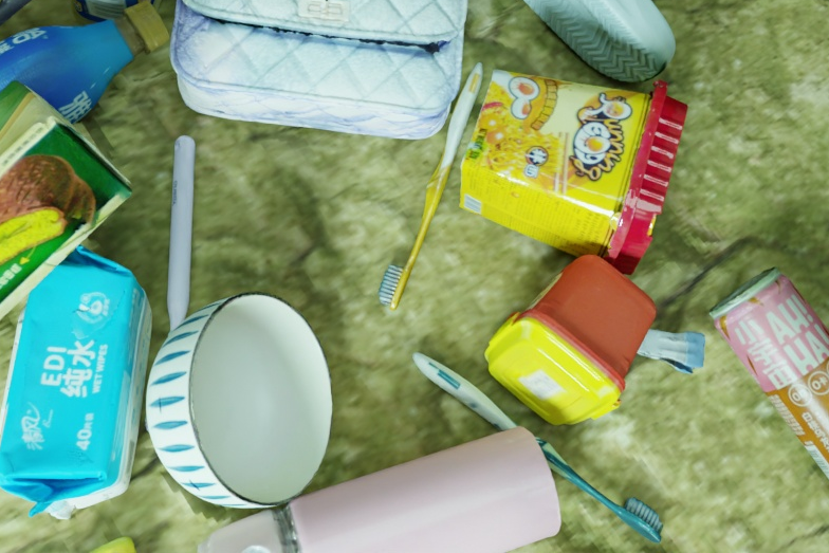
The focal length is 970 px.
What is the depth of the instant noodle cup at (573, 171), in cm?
63.1
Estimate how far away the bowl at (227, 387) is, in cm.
54.8
